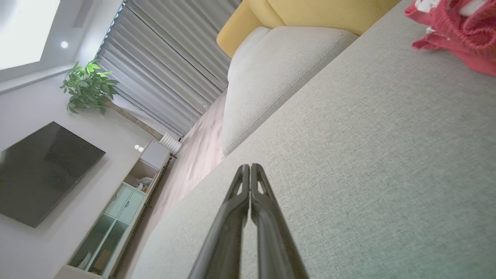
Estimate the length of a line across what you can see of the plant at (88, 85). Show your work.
True span ≈ 76.9 cm
Opposite edges: (88, 110), (90, 61)
Span in pixels = √((90 - 88)² + (110 - 61)²) = 49 px
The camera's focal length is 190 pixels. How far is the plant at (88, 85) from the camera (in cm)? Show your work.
Depth = focal length · true span / span in pixels = 190 · 76.9 / 49 = 298.2 cm
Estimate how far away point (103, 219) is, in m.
1.929
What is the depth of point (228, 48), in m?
2.698
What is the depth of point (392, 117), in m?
0.195
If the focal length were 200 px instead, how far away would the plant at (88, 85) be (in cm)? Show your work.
Depth = focal length · true span / span in pixels = 200 · 76.9 / 49 = 313.9 cm
